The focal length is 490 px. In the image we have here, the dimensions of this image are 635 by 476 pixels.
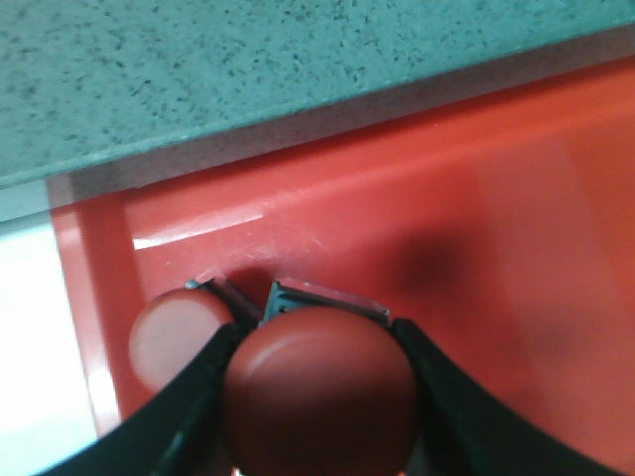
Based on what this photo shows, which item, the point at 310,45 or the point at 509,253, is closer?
the point at 310,45

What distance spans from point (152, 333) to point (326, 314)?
102 mm

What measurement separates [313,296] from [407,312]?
11.9 cm

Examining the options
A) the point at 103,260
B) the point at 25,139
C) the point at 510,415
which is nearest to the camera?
the point at 510,415

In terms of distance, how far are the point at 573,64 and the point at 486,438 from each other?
0.592 feet

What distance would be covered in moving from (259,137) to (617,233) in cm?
18.7

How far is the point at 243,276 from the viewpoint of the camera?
0.813ft

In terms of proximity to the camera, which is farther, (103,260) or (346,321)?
(103,260)

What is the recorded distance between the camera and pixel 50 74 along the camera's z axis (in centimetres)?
16.9

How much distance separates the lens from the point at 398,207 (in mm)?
252

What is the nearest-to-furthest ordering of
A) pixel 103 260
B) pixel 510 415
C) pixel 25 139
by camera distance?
pixel 510 415 → pixel 25 139 → pixel 103 260

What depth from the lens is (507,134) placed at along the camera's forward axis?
25.5 cm

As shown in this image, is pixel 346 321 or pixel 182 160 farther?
pixel 182 160

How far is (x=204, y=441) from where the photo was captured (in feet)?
0.25

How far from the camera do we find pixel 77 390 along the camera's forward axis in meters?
0.25

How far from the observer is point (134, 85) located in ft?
0.55

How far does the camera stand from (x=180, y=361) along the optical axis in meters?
0.17

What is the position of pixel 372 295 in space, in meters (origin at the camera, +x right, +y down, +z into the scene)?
(0.029, 0.035, 0.247)

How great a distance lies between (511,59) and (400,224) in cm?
10.1

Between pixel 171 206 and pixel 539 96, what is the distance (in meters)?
0.20

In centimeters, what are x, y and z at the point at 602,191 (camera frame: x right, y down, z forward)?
(14.6, -1.8, 25.0)

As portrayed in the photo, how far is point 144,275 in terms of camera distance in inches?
9.89

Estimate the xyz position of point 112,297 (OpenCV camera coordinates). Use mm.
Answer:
(-96, 34, 233)
